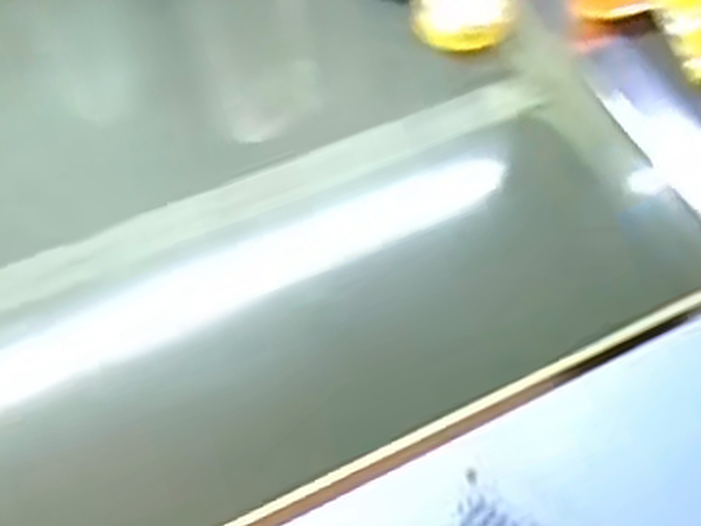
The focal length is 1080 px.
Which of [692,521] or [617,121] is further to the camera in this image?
[617,121]

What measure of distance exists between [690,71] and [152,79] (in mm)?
367

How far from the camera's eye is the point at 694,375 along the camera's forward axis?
1.624 feet

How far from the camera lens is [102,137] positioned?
78.7 centimetres

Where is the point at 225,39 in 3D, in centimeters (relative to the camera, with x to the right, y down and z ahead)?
(-8.7, -15.6, 75.7)

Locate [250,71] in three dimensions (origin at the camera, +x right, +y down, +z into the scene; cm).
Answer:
(-7.1, -13.5, 77.0)

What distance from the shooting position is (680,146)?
1.946 feet

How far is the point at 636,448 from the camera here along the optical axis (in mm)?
494

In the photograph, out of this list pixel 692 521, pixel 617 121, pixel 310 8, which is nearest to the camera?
pixel 692 521

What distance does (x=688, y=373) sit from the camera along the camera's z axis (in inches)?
19.52

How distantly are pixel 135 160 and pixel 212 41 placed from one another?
0.357 feet

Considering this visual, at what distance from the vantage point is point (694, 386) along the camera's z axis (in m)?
0.495

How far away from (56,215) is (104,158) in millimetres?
56

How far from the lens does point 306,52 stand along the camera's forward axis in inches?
29.83

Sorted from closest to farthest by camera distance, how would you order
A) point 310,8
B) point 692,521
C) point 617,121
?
point 692,521, point 617,121, point 310,8

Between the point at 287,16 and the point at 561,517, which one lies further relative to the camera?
the point at 287,16

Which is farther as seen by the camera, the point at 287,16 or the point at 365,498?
the point at 287,16

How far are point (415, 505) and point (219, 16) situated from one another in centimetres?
39.7

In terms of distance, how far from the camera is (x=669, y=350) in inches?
19.71

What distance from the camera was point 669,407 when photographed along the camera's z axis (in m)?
0.495

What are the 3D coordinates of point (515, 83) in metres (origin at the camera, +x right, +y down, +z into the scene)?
(0.093, -0.101, 0.618)

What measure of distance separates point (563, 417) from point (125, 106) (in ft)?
1.381

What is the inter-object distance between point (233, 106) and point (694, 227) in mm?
360
